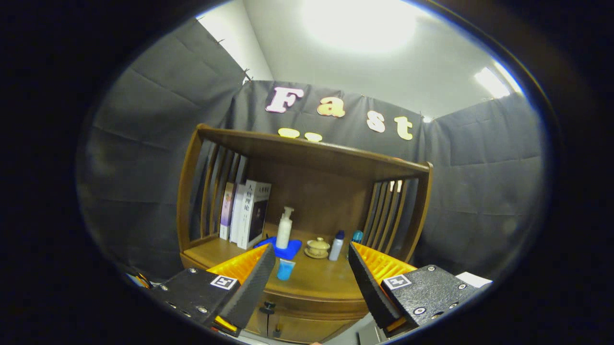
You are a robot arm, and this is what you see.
### Which of the two, the surface at (298,120) or the surface at (223,254), is further from the camera? Format: JSON
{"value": "surface at (298,120)"}

### Which of the two, the tabletop located at (317,280) or the surface at (281,189), is further from the camera? Format: JSON
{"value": "surface at (281,189)"}

### Which of the two, the surface at (334,80) or the surface at (311,226), is further from the camera? Format: JSON
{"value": "surface at (334,80)"}

### Which of the two, the surface at (327,107) or the surface at (319,261), is further from the camera? Format: JSON
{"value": "surface at (327,107)"}

